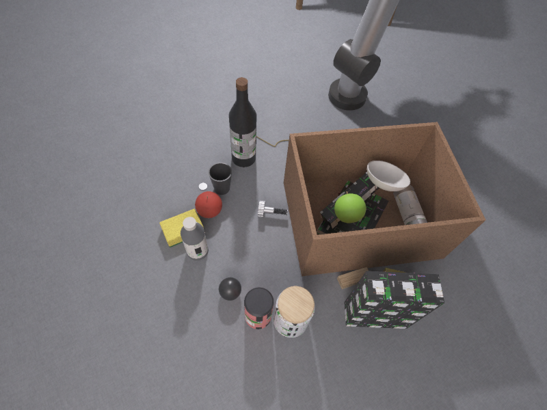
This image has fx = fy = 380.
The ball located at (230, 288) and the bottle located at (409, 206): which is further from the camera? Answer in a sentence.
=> Comparing the ball located at (230, 288) with the bottle located at (409, 206), the object at greater depth is the bottle.
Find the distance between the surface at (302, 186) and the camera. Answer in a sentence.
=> From the viewpoint of this photo, the surface at (302, 186) is 880 mm away.
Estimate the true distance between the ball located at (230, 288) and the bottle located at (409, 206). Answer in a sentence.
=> In the real scene, the ball located at (230, 288) and the bottle located at (409, 206) are separated by 543 mm, point to point.
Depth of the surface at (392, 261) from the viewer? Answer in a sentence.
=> The camera is separated from the surface at (392, 261) by 1003 mm.
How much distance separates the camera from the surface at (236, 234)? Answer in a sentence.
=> From the viewpoint of this photo, the surface at (236, 234) is 1052 mm away.
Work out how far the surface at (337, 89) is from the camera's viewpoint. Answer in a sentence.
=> The camera is separated from the surface at (337, 89) by 1322 mm.
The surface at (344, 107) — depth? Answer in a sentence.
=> The surface at (344, 107) is at a depth of 1308 mm.
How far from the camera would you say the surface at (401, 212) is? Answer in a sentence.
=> The surface at (401, 212) is at a depth of 1082 mm.
